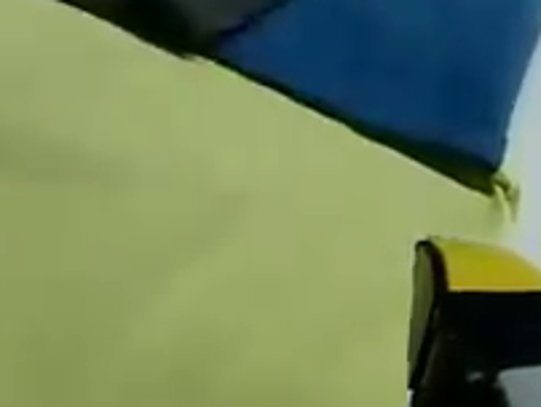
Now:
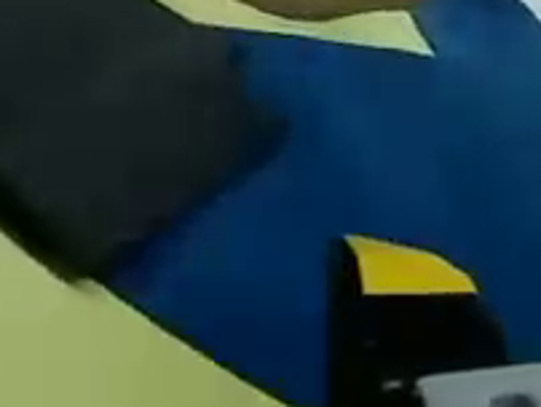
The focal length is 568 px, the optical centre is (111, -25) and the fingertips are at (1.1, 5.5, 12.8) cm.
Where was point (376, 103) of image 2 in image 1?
out of view
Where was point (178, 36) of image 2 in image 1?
out of view
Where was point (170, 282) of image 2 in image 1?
[251, 52]
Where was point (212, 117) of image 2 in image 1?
out of view
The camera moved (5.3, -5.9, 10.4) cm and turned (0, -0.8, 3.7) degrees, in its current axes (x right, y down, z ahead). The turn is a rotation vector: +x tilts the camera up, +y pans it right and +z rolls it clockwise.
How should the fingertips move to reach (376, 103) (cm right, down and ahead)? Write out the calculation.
In image 1: out of view, so can't triangulate
Depth by eye: about 17.6 cm
Right of the camera: about 9.1 cm
Down from the camera: about 4.4 cm
Offset = (right, down, depth) - fingertips = (9.1, 4.4, 17.6) - (1.1, 5.5, 12.8) = (8.0, -1.1, 4.8) cm
Between the fingers? no
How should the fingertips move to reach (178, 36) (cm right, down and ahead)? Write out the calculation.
In image 1: out of view, so can't triangulate
Depth by eye: about 22.5 cm
Right of the camera = (x - centre x) * depth / focal length = (178 - 111) * 22.5 / 568 = 2.7 cm
Down from the camera = (y - centre y) * depth / focal length = (36 - (-25)) * 22.5 / 568 = 2.4 cm
Offset = (right, down, depth) - fingertips = (2.7, 2.4, 22.5) - (1.1, 5.5, 12.8) = (1.6, -3.1, 9.7) cm
Between the fingers? no
